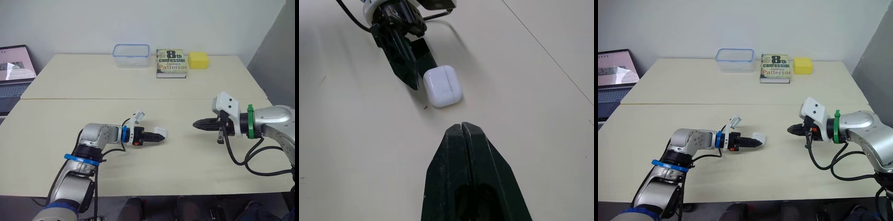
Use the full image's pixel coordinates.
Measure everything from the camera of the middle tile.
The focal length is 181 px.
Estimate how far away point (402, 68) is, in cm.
19.1
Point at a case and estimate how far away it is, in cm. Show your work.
Position in the image: (442, 85)
Edges: (436, 67), (449, 105)
Size in the image = √((449 - 436)² + (105 - 67)²) = 40 px
True size ≈ 5.3 cm
Depth = focal length × true size / size in the image = 181 × 5.3 / 40 = 24.0 cm
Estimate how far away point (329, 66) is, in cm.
24.8
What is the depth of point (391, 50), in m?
0.19
